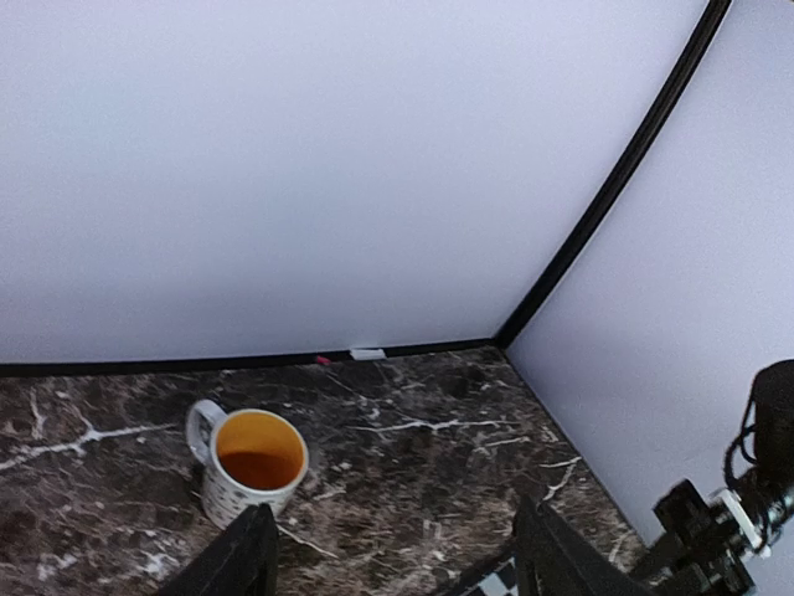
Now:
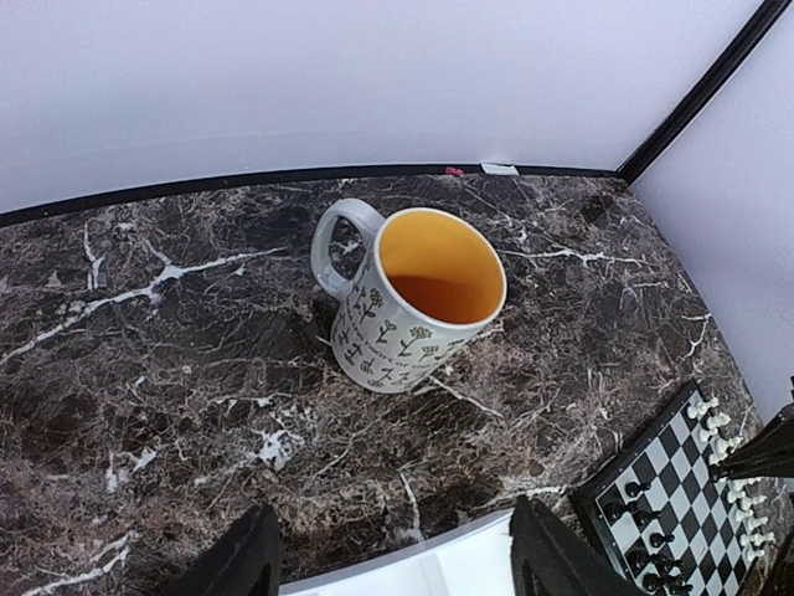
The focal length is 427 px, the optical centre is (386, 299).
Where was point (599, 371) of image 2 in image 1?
[438, 522]
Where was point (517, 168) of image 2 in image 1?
[385, 350]
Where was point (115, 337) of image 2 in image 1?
[52, 476]
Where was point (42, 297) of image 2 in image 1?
[1, 438]
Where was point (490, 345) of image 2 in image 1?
[331, 503]
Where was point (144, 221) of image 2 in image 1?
[75, 393]
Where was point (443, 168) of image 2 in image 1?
[313, 356]
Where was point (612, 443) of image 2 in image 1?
[446, 580]
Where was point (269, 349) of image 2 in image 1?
[158, 497]
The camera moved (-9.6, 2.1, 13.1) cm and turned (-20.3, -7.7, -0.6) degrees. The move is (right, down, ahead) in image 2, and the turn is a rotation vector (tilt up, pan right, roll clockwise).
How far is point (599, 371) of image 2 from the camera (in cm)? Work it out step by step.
Same point in image 1: (438, 522)
Lens distortion: too large to triangulate
Depth ≈ 41.8 cm
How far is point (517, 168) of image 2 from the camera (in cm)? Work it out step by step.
Same point in image 1: (385, 350)
Lens distortion: too large to triangulate
Depth ≈ 59.5 cm
